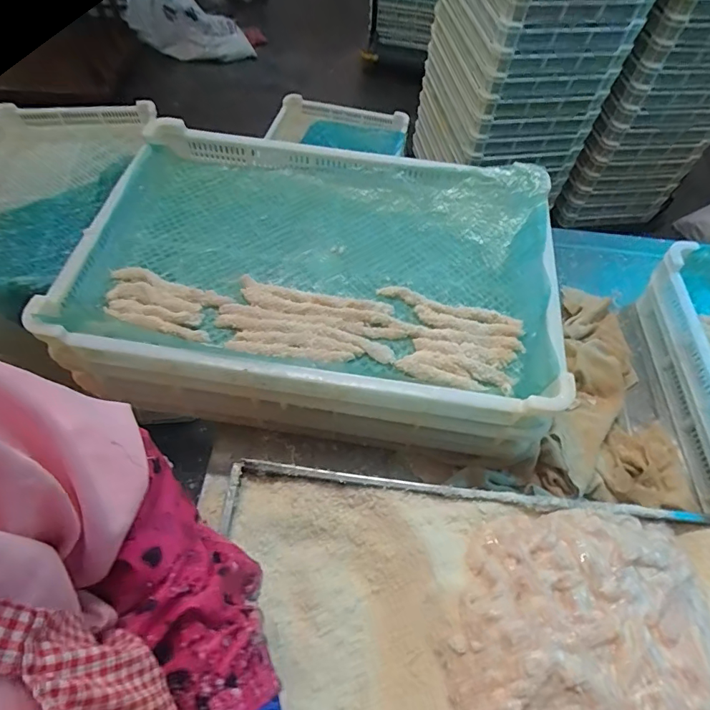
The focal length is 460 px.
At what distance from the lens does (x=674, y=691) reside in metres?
0.397

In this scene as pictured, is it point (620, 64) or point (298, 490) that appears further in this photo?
point (620, 64)

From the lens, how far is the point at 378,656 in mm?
471

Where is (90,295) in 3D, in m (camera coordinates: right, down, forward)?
(-0.322, -0.072, 0.558)

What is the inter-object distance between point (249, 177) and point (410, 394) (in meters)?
0.462

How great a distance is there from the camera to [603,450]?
0.607 metres

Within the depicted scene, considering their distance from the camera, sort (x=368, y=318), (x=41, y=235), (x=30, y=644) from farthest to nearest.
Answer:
(x=41, y=235) > (x=368, y=318) > (x=30, y=644)

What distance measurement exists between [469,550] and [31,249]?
1073mm

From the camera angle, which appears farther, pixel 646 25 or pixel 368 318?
pixel 646 25

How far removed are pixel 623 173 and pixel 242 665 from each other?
196.3cm

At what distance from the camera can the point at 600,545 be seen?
477mm

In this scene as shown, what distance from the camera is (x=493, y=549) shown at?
1.595ft

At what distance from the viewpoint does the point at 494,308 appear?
604 mm

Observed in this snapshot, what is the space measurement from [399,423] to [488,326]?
16.4 cm

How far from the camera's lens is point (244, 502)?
514 millimetres

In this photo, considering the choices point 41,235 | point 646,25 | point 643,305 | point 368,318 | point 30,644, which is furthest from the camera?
point 646,25

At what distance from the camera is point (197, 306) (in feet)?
1.862

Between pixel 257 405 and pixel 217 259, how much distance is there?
21.4 centimetres

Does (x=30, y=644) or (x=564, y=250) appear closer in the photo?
(x=30, y=644)

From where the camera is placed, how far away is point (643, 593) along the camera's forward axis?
452mm

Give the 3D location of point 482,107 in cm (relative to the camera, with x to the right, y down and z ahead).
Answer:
(36.8, -71.6, 132.8)

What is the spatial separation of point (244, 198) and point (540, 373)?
49.5cm

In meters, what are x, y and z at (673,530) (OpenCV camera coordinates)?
(0.361, 0.199, 0.520)
